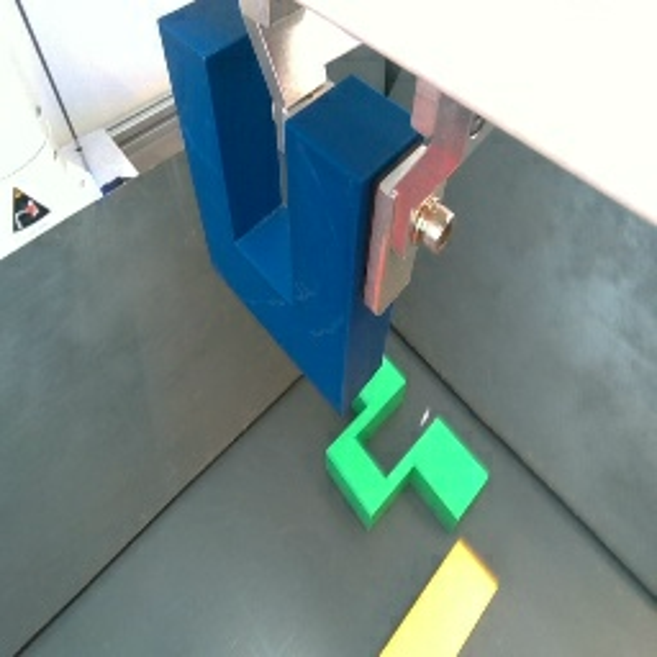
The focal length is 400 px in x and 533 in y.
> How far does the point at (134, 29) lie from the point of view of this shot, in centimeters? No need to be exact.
77 centimeters.
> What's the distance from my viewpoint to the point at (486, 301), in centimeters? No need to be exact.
41 centimeters.
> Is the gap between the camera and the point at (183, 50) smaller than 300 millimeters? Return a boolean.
True
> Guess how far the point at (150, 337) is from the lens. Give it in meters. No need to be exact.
0.36 meters.
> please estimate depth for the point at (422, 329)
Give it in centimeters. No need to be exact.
45 centimeters.
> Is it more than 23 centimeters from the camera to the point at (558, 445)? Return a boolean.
True
